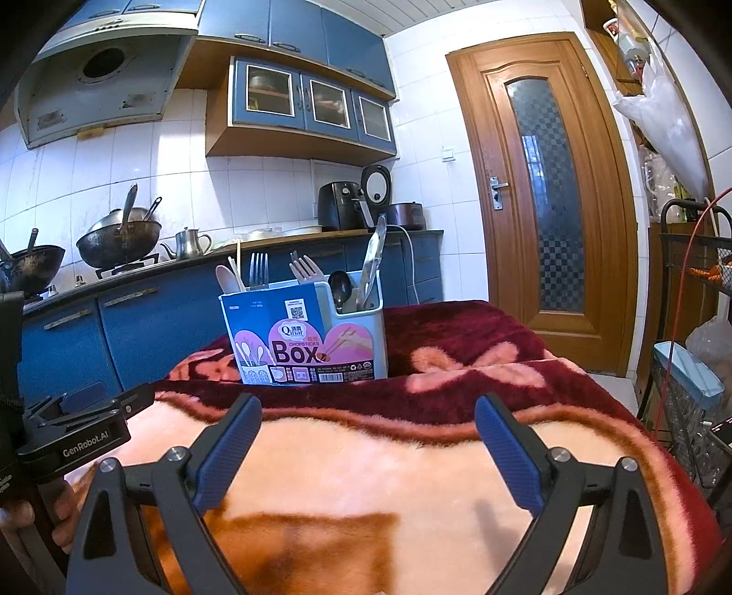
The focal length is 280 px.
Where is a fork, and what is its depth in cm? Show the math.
Pixel: (306, 271)
Opposite edges: (299, 258), (313, 282)
Apparent span = sqrt((313 - 299)^2 + (282 - 258)^2) = 28 px
Actual span: about 2.7 cm
Distance = focal length * actual span / apparent span = 280 * 2.7 / 28 = 27.0 cm
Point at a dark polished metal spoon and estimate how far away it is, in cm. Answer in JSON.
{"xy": [341, 288], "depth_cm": 32.5}
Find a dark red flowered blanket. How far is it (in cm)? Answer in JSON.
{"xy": [364, 488], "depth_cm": 15.0}
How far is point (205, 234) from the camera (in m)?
1.075
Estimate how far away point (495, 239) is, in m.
1.351
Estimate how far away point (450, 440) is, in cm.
18.3
